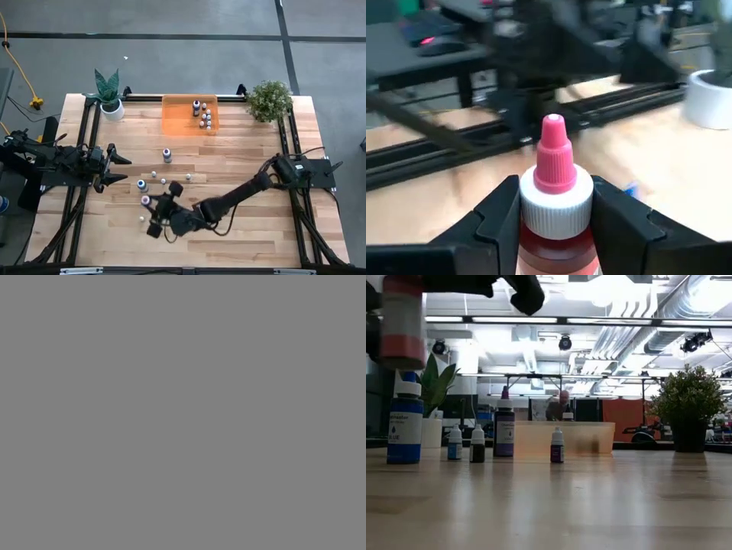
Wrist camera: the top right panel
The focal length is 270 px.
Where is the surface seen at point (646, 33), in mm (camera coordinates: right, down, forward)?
(85, -91, 244)

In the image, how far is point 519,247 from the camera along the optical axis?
9.6 cm

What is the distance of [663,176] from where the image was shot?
386 mm

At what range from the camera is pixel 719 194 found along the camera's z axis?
1.175 ft

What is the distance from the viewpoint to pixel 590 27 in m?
0.258

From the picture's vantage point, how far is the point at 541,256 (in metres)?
0.092

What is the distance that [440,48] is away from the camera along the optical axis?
637 mm

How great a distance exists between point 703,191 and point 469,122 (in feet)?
1.283

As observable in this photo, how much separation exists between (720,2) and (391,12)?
2537mm

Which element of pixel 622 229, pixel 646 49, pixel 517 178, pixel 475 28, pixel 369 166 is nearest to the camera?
pixel 622 229

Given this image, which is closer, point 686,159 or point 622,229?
point 622,229

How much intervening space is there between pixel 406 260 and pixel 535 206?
0.055 metres

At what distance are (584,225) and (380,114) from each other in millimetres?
321

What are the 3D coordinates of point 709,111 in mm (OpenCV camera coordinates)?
(272, -43, 479)

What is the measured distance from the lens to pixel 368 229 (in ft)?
0.974

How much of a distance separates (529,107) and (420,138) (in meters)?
0.181

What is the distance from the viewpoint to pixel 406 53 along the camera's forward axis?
2.167 ft

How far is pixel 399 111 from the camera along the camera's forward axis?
32.7 centimetres

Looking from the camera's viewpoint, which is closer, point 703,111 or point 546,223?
point 546,223

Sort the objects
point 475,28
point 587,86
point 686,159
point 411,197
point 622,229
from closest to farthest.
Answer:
1. point 622,229
2. point 411,197
3. point 686,159
4. point 587,86
5. point 475,28

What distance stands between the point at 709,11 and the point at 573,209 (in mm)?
477

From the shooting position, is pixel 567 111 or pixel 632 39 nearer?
pixel 632 39

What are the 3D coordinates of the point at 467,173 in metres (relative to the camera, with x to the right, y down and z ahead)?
(-0.118, 0.052, 0.383)
